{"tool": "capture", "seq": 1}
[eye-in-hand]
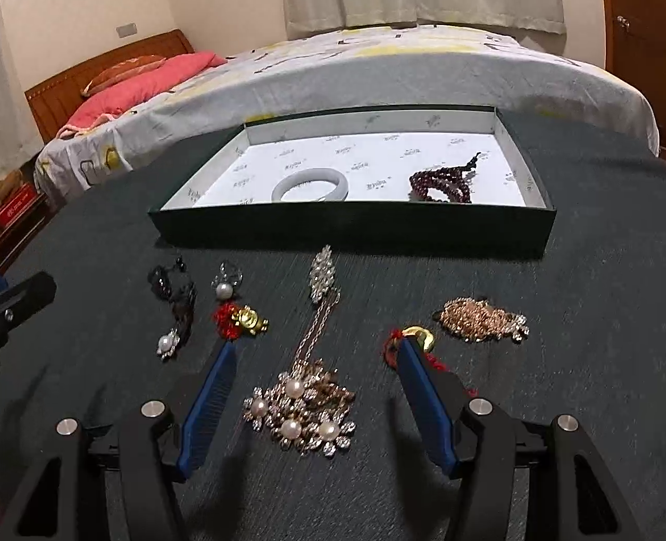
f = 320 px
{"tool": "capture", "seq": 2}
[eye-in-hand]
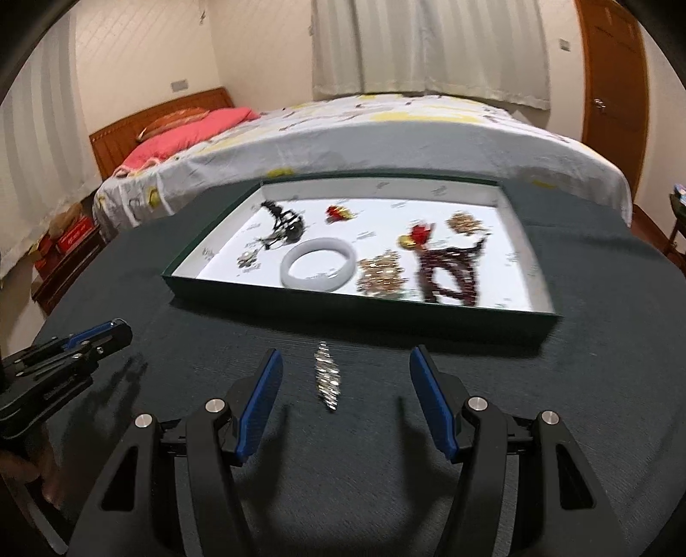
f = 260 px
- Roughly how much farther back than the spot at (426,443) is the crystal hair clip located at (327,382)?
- about 3.2 centimeters
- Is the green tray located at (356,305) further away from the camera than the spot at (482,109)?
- nope
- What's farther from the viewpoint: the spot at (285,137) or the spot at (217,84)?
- the spot at (217,84)
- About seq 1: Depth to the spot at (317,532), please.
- about 10.1 centimeters
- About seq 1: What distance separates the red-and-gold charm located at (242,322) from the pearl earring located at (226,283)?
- about 3.4 centimeters
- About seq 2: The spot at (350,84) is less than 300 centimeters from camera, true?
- yep
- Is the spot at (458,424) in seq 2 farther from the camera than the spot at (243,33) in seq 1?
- nope
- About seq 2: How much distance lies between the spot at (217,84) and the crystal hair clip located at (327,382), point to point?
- about 257.1 centimeters
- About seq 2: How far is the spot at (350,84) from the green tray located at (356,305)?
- about 192.9 centimeters
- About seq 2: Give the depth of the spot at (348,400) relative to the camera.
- about 14.6 centimeters
